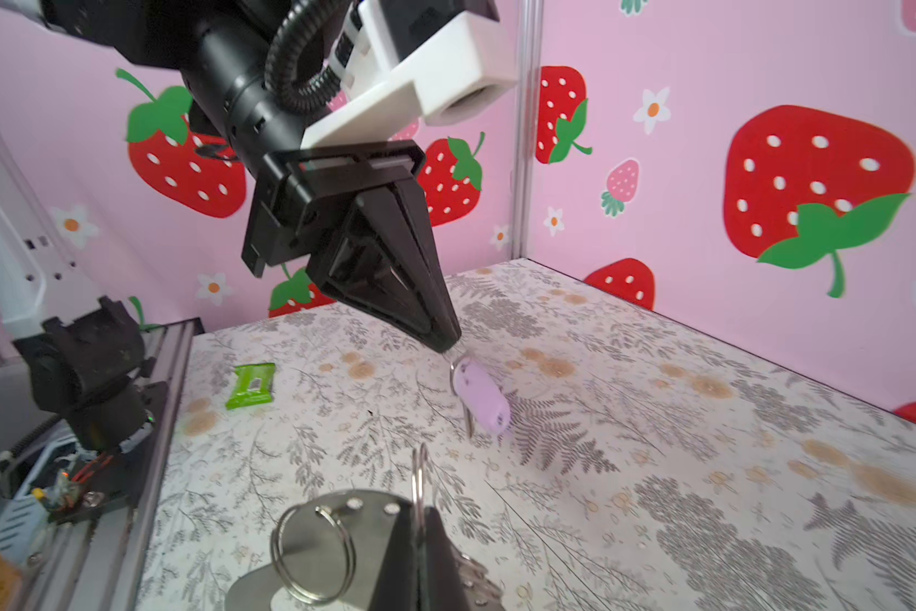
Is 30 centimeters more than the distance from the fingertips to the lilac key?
yes

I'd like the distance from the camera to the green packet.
46.9 centimeters

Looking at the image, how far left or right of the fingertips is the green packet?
20.9 centimeters to the left

